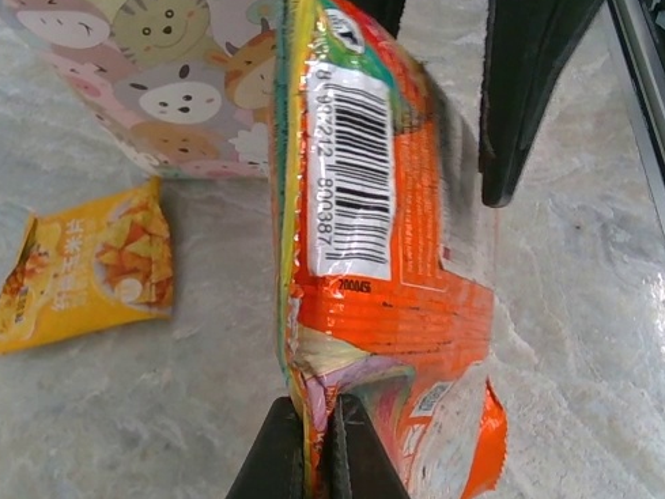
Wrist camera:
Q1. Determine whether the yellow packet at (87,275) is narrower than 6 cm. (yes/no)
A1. no

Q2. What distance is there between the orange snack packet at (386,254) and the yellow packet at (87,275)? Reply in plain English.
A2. Best guess: 37.2 cm.

